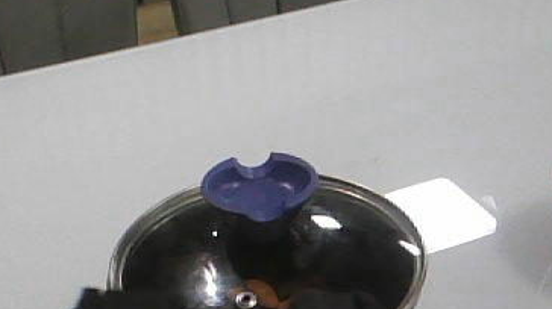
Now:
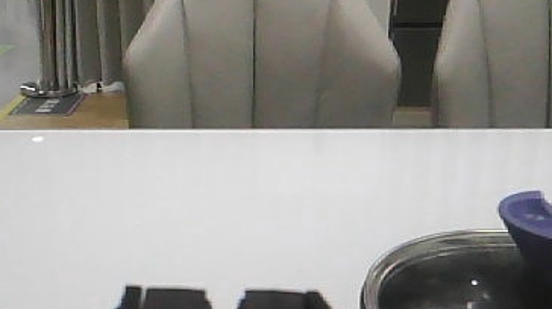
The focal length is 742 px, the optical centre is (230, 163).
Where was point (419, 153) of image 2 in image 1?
[159, 71]
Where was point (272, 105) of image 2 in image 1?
[13, 28]
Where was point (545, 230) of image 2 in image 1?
[238, 201]
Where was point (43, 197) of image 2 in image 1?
out of view
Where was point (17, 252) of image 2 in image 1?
out of view
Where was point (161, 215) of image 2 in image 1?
out of view
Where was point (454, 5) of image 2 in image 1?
out of view
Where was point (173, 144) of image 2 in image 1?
out of view
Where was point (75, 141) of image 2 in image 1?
out of view
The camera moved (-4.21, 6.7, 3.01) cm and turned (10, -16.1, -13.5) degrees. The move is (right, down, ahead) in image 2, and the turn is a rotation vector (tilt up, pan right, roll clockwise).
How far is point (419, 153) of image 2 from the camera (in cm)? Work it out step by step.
Match in image 1: (159, 71)
Lens distortion: small
With the camera's turn undone = (159, 71) rotated by (-10, 16.1, 13.5) degrees = (376, 211)
Disparity in y = 211 - 153 = 58 px
Pixels from centre = 211 - 163 = 48 px
Depth = (focal length * move down - pixels from centre * move ahead) / disparity = (742 * 6.7 - 48 * 3.01) / 58 = (4971.4 - 144.48) / 58 = 4826.92 / 58 = 83.2 cm
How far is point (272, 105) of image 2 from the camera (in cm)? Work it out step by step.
Match in image 1: (13, 28)
Lens distortion: small
With the camera's turn undone = (13, 28) rotated by (-10, 16.1, 13.5) degrees = (248, 141)
Disparity in y = 141 - 105 = 36 px
Pixels from centre = 141 - 163 = -22 px
Depth = (focal length * move down - pixels from centre * move ahead) / disparity = (742 * 6.7 - (-22) * 3.01) / 36 = (4971.4 - (-66.22)) / 36 = 5037.62 / 36 = 139.9 cm
